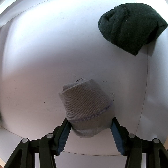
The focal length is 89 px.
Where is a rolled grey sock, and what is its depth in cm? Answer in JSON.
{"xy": [86, 105], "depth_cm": 9.6}
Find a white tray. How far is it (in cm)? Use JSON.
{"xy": [34, 52], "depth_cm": 14.2}
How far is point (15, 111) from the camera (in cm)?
17.6
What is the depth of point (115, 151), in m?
0.168
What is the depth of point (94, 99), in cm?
9.8
